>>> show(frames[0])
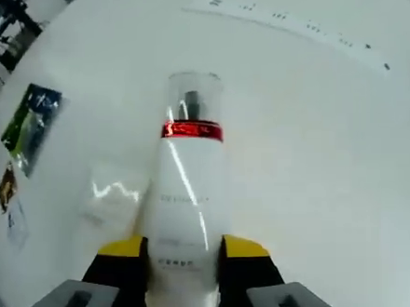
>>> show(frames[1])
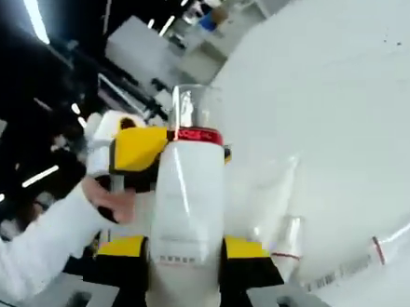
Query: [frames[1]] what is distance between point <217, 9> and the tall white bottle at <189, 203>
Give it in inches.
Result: Around 125 inches.
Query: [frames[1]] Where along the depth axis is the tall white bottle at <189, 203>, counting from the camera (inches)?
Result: About 4 inches.
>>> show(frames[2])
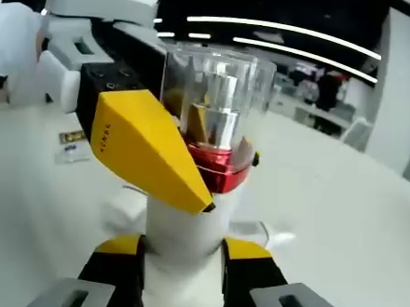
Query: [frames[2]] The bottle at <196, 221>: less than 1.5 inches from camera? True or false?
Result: False.
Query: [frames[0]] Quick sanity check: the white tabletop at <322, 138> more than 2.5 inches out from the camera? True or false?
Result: True.
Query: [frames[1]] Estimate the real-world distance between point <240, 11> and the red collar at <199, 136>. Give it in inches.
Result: Somewhere around 107 inches.
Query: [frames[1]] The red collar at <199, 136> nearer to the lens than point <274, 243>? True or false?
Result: True.
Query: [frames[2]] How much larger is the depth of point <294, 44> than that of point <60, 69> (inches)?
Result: I'd say 149 inches.
